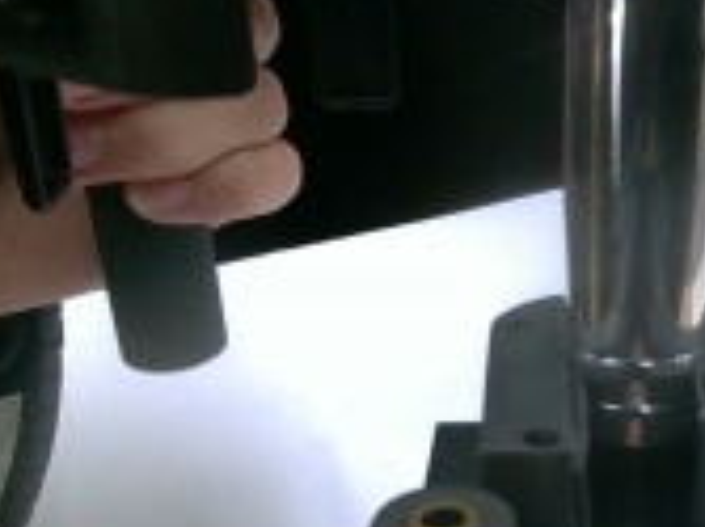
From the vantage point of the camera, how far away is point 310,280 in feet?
1.754

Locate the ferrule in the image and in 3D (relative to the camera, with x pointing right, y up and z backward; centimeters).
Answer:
(648, 132), at (2.2, 1.0, -6.5)

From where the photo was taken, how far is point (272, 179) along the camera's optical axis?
0.219 meters

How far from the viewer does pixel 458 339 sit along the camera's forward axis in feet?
1.469

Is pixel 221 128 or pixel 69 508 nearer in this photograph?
pixel 221 128

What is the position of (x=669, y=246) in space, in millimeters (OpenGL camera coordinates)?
(24, 1, -67)

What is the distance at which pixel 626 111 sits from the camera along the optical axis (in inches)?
2.58

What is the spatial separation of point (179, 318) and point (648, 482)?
0.171 metres

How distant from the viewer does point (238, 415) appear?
1.402 feet

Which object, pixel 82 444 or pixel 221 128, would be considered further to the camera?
pixel 82 444

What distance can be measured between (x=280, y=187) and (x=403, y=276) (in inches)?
11.78

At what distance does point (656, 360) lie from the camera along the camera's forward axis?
0.229 ft

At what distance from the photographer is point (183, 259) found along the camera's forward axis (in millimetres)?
226

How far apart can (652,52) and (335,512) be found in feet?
1.024

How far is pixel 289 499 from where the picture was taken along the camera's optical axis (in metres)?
0.366

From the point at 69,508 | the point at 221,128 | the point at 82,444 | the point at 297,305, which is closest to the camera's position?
the point at 221,128

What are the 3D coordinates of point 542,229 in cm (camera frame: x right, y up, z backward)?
(11.3, 2.0, -53.7)

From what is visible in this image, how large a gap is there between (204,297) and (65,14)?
13.6cm
